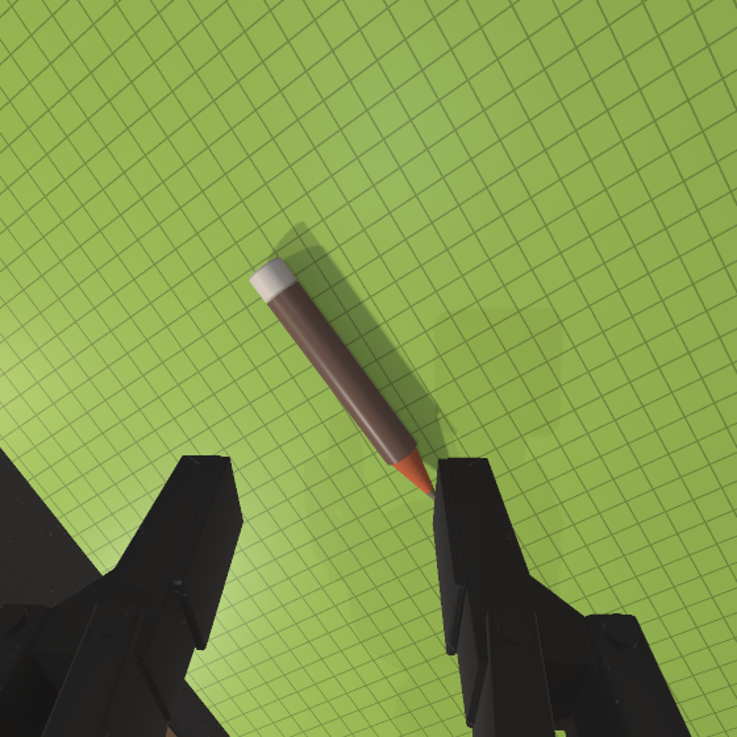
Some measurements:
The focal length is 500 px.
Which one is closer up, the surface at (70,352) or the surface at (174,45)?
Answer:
The surface at (174,45).
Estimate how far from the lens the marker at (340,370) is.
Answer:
0.217 m.
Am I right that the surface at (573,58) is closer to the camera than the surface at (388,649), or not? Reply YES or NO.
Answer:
YES.
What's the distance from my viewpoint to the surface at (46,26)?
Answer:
0.212 m.
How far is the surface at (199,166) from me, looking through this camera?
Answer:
0.219 m.
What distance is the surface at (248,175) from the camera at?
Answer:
0.217 m.
